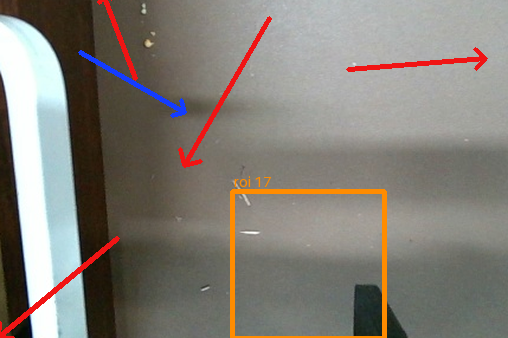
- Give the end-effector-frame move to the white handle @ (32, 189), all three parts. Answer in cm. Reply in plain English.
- 4.4 cm left, 5.0 cm up and 4.6 cm back from the fingertips.
